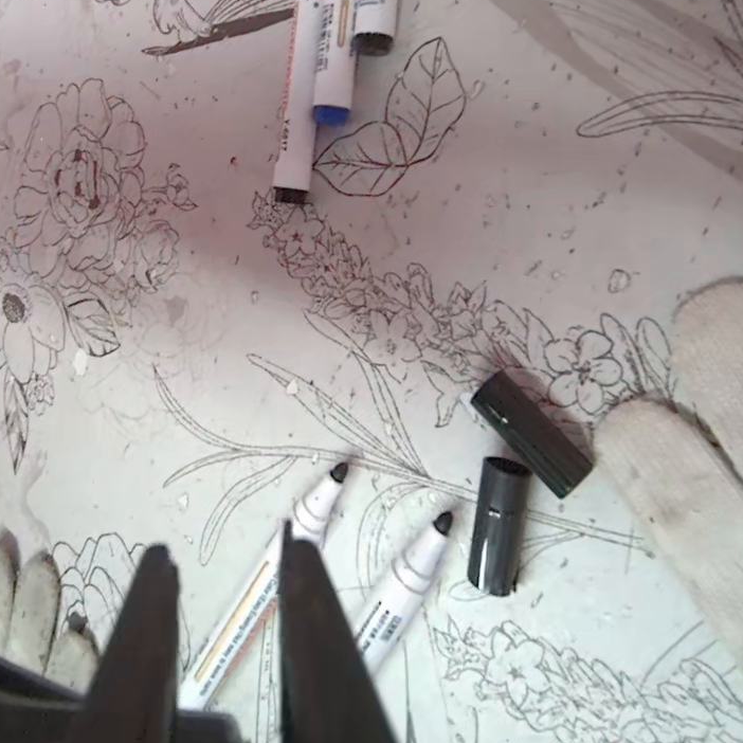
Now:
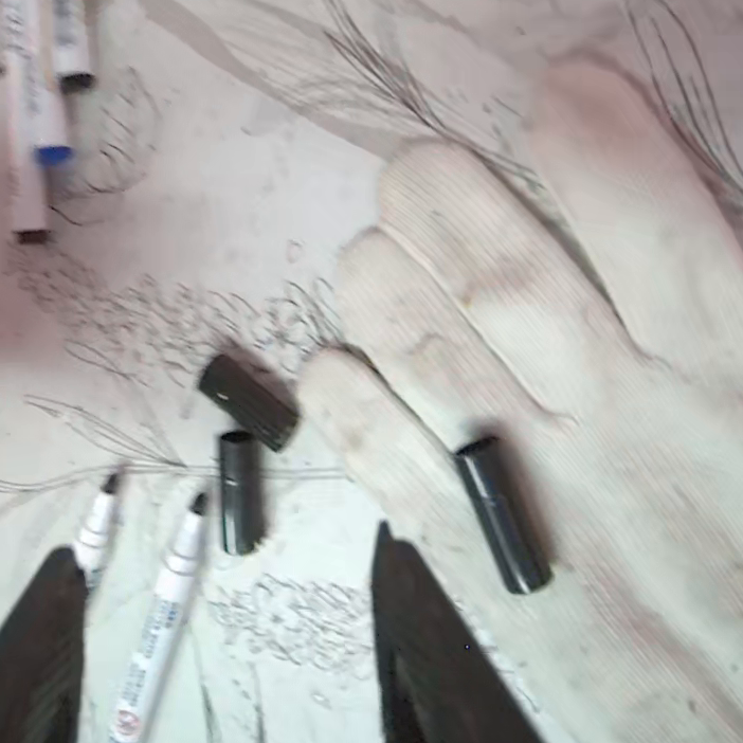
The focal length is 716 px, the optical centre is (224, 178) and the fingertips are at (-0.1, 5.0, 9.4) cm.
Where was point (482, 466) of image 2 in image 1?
out of view
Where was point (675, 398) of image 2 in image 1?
out of view
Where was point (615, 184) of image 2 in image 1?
out of view
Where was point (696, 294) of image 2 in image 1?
out of view
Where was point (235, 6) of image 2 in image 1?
out of view
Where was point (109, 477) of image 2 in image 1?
[336, 464]
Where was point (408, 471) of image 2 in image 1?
[738, 568]
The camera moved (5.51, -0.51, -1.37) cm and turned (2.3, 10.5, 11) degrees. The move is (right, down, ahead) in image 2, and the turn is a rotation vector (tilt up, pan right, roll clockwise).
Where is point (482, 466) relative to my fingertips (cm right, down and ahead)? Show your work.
Match in image 1: out of view, so can't triangulate
Depth by eye ≈ 18.7 cm
Right of the camera ≈ 6.8 cm
Down from the camera ≈ 7.0 cm
From the fingertips = (right, down, depth) - fingertips = (6.8, 7.0, 18.7) - (-0.1, 5.0, 9.4) = (6.9, 2.0, 9.3) cm
Between the fingers? no
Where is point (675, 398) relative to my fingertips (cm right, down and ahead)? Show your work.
Match in image 1: out of view, so can't triangulate
Depth by eye ≈ 17.3 cm
Right of the camera ≈ 10.9 cm
Down from the camera ≈ 5.0 cm
From the fingertips = (right, down, depth) - fingertips = (10.9, 5.0, 17.3) - (-0.1, 5.0, 9.4) = (11.0, 0.0, 7.9) cm
Between the fingers? no
